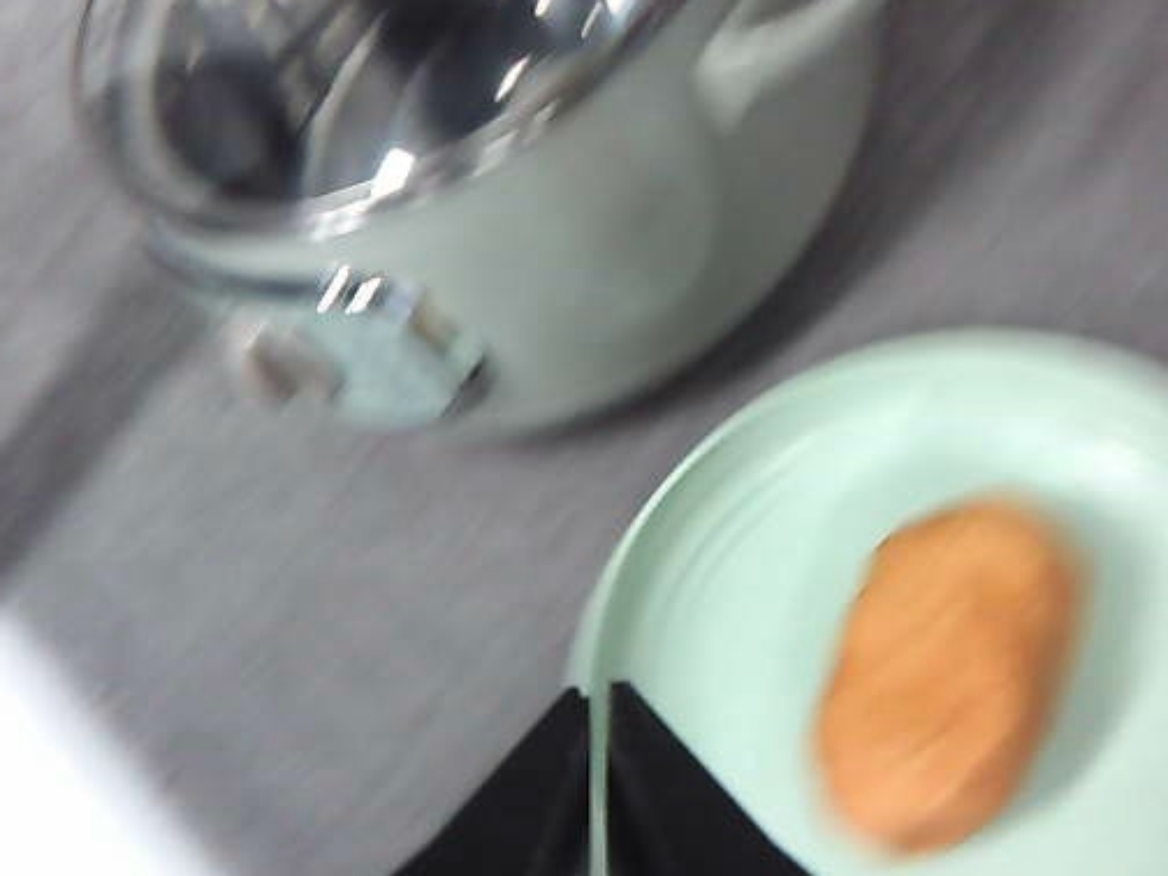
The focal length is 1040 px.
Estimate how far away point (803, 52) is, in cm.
26.0
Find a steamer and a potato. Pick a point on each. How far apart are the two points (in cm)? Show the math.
Steamer: pixel (460, 172), depth ≈ 26.6 cm
Potato: pixel (946, 668), depth ≈ 24.6 cm
Gap across the image ≈ 16.9 cm
Depth gap = 26.6 − 24.6 = 2.0 cm
Straight-line distance = √(gap across the image² + depth gap²) = √(16.9² + 2.0²) = 17.0 cm
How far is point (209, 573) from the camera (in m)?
0.421
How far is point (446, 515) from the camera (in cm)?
39.1
